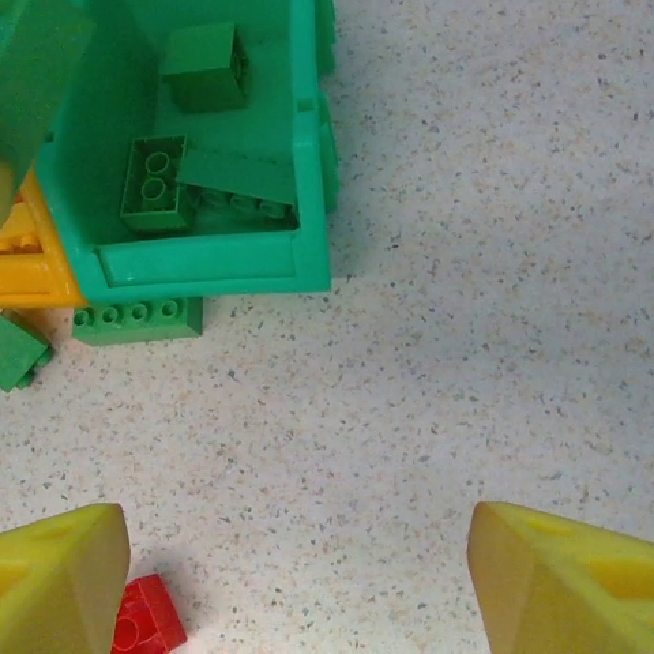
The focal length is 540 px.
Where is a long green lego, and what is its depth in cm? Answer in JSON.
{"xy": [138, 320], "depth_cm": 25.8}
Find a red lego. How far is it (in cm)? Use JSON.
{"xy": [149, 616], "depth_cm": 21.8}
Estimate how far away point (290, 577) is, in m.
0.231
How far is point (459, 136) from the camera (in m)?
0.274
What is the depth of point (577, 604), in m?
0.061
